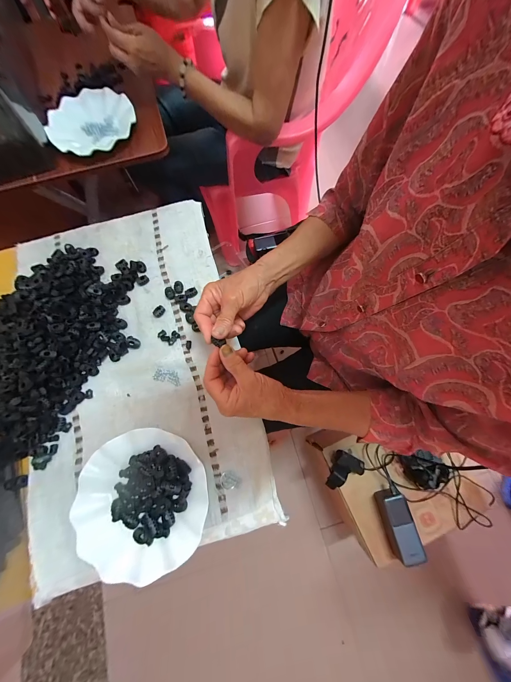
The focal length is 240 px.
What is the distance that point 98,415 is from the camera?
14.95 inches

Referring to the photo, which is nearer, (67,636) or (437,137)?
(437,137)

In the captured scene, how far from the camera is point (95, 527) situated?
1.059 feet

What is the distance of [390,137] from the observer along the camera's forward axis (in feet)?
0.845

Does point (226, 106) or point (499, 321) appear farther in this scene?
point (226, 106)

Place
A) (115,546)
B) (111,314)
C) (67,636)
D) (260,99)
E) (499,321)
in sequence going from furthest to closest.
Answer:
(67,636) > (260,99) > (111,314) > (115,546) > (499,321)

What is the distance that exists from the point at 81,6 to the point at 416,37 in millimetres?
2194

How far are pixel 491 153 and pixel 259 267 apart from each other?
9.41 inches

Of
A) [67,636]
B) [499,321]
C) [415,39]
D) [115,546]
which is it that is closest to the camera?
[499,321]

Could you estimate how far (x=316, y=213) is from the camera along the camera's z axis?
14.75 inches

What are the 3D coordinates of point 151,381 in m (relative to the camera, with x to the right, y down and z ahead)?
(-0.174, 0.068, 0.394)

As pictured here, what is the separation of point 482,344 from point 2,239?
3.343 ft

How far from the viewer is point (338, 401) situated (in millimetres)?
327

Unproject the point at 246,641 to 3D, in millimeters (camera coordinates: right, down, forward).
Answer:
(-42, 1436, 1126)

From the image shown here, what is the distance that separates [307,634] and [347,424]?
154.9cm

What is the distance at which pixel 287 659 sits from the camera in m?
1.082

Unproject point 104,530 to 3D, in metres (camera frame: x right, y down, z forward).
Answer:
(-0.207, 0.260, 0.324)

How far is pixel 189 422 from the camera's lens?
372mm

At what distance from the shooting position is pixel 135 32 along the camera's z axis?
1.417 ft

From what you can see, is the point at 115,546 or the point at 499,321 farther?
the point at 115,546

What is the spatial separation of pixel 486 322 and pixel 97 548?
0.510 metres

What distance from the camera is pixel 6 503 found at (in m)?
0.340

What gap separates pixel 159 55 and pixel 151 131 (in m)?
0.129
